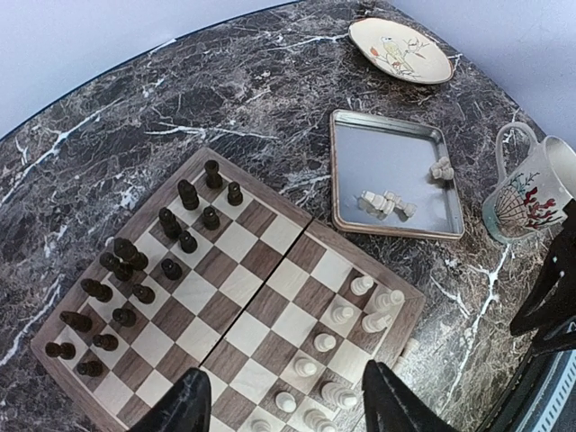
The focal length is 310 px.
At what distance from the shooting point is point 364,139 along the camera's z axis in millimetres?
386

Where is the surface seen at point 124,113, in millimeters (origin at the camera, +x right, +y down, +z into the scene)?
(-213, -141, 371)

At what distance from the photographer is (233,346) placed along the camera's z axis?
0.805 ft

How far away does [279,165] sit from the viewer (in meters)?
0.357

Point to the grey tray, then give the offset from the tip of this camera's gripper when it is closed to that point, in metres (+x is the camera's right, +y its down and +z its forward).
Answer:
(396, 148), offset (0.153, -0.145, 0.295)

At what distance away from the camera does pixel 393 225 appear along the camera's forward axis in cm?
33.9

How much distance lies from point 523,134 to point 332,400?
22.61 inches

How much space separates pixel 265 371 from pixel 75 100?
452mm

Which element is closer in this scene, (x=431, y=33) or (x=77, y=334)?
(x=77, y=334)

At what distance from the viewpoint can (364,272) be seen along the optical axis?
28.5 centimetres

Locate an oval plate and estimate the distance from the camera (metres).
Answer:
(401, 49), 0.484 metres

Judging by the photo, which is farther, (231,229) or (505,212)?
(505,212)

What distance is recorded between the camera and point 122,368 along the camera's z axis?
22.5 centimetres

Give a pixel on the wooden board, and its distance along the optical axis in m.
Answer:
(296, 220), 0.301 m

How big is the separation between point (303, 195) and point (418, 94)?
289mm

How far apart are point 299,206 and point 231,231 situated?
0.282 feet

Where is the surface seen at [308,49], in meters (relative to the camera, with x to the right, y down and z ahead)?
(0.047, -0.281, 0.464)

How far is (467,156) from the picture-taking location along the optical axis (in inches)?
15.83

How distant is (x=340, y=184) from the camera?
35.2 cm

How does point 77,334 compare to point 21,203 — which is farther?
point 21,203
